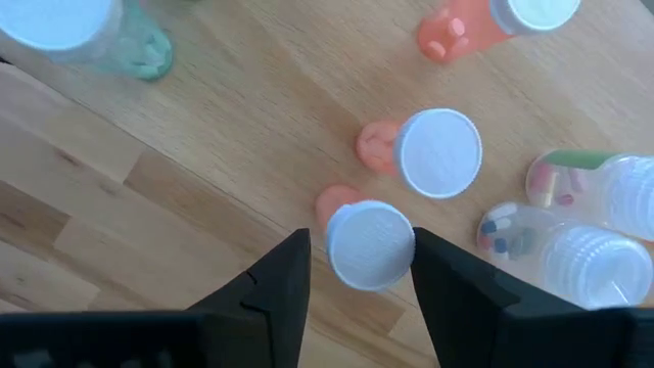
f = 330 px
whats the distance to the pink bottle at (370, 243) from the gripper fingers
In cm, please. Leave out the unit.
1.4
